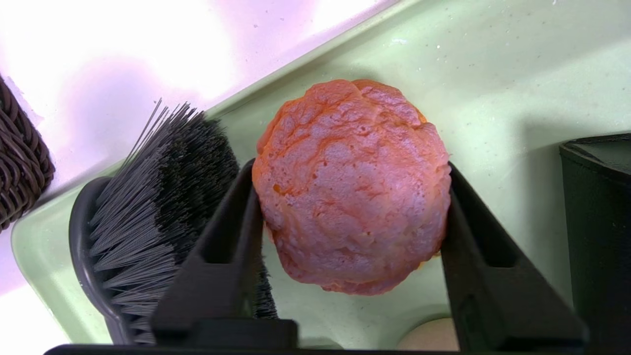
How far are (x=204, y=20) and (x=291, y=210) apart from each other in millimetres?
103

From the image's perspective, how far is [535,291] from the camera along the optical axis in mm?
73

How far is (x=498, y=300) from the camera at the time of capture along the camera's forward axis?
0.071 m

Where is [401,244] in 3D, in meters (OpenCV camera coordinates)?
(0.024, 0.019, 0.093)

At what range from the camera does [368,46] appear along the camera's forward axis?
0.125 metres

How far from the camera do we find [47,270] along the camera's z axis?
22.4 cm

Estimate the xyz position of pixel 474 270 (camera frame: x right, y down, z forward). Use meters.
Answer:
(0.040, 0.023, 0.081)

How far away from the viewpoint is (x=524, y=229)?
0.128m

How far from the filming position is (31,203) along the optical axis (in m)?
0.189

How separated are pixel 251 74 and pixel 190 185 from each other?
0.056 m

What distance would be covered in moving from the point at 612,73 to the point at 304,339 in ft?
0.580

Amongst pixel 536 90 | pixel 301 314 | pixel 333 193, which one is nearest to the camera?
pixel 333 193

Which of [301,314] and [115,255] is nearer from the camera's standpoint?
[115,255]

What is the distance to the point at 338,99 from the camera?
0.099 meters

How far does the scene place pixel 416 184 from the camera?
0.089 m

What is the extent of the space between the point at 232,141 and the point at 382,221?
0.305 ft

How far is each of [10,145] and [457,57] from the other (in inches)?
8.91

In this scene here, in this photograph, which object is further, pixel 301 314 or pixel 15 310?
pixel 15 310

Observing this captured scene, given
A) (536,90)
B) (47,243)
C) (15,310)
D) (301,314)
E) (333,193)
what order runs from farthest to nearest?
1. (15,310)
2. (47,243)
3. (301,314)
4. (536,90)
5. (333,193)

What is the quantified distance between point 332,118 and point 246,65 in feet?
0.227

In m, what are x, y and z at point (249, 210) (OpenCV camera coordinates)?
(-0.022, 0.010, 0.101)

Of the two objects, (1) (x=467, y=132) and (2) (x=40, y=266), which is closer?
(1) (x=467, y=132)

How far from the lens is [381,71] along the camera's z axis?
0.126 meters
